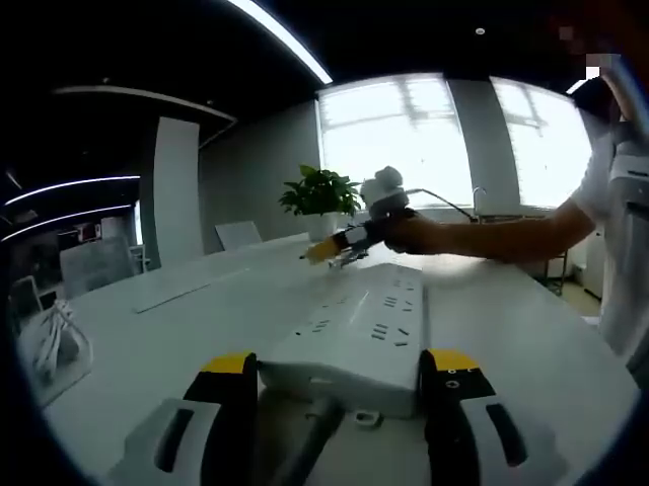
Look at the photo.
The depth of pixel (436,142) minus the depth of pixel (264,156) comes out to -0.6 metres.
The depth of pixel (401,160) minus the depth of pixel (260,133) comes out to -0.4 metres.
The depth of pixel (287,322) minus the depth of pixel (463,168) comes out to -1.8 metres.
